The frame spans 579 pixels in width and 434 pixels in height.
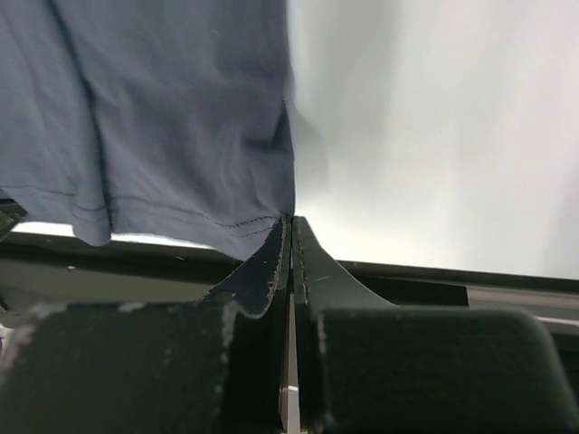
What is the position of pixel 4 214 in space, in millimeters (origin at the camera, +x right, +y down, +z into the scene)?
(-208, -3, 251)

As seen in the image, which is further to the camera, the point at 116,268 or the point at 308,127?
the point at 116,268

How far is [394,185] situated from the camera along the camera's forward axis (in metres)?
0.18

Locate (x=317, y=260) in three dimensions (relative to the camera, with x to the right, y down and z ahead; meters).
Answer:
(0.006, 0.011, 0.096)

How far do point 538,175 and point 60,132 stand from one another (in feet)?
0.86

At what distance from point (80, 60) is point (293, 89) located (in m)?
0.12

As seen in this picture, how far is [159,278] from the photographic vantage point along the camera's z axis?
0.27 metres

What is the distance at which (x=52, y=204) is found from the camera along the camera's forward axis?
0.26m

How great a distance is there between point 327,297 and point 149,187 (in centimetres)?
18.7

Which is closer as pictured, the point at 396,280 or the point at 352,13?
the point at 352,13

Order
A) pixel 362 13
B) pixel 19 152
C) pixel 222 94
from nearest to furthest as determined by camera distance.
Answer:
pixel 362 13, pixel 222 94, pixel 19 152

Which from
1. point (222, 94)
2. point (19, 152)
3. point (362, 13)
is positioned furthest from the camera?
point (19, 152)

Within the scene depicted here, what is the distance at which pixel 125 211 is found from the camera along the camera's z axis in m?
0.25

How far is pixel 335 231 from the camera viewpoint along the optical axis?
202mm

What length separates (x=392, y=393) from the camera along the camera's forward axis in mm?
30

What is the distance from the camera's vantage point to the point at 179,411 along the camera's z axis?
31 millimetres

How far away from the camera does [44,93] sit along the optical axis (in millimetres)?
201

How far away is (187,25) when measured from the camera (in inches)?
6.26

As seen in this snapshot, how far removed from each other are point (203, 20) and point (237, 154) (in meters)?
0.06

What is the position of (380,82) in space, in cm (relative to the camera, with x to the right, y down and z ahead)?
(3.7, -5.9, 15.1)

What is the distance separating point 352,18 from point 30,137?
21.8 cm

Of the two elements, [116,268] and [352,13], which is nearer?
[352,13]

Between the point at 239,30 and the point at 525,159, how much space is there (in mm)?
138
